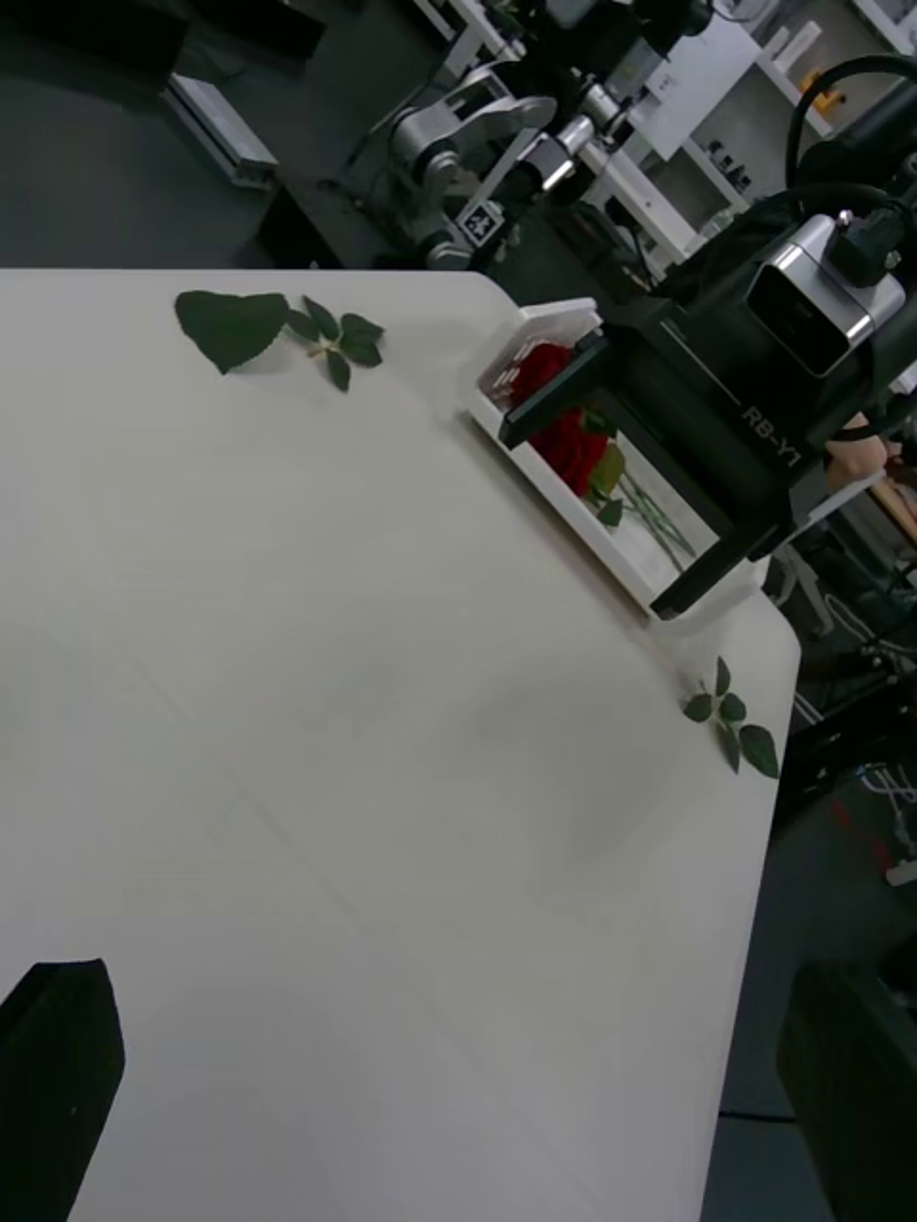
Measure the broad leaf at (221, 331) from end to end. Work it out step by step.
Real span ≈ 7.1 cm
Edges: (185, 330), (278, 335)
Span in pixels = sqrt((278 - 185)^2 + (335 - 330)^2) = 93 px
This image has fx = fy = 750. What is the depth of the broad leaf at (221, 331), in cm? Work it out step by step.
Depth = focal length * real span / span in pixels = 750 * 7.1 / 93 = 57.3 cm
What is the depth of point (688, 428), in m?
0.31
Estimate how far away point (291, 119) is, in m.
3.04
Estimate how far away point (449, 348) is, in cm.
87.4
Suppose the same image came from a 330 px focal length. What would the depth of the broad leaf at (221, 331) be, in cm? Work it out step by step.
Depth = focal length * real span / span in pixels = 330 * 7.1 / 93 = 25.2 cm
